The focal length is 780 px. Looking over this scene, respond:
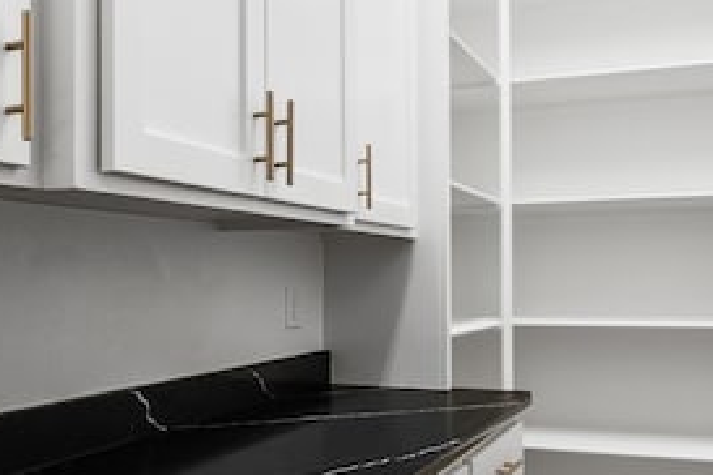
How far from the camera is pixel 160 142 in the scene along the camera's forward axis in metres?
1.22

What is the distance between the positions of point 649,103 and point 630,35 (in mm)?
278

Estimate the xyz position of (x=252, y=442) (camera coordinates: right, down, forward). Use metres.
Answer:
(-0.21, 0.42, 1.59)

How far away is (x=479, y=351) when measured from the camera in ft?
10.2

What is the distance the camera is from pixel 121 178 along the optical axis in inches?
46.0

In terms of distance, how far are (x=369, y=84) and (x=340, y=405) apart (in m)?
0.83

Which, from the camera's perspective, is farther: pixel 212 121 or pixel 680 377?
pixel 680 377

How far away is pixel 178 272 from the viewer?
1795 mm

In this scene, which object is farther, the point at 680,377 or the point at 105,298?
the point at 680,377

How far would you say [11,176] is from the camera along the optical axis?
1.05 meters

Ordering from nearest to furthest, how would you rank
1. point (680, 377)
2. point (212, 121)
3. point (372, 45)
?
point (212, 121) → point (372, 45) → point (680, 377)

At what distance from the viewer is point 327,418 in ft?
6.03

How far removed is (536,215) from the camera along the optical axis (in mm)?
3090

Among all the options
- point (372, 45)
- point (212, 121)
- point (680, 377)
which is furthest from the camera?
point (680, 377)

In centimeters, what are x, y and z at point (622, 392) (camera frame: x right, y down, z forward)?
(103, 60, 291)

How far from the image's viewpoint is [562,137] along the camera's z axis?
10.1ft

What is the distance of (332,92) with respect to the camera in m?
1.80

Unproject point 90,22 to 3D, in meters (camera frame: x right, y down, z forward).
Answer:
(-0.36, -0.29, 1.12)

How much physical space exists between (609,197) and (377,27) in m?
1.10

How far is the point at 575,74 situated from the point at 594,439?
1.34 m

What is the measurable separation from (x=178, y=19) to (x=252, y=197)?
0.34 meters

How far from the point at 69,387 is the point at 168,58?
2.14 feet
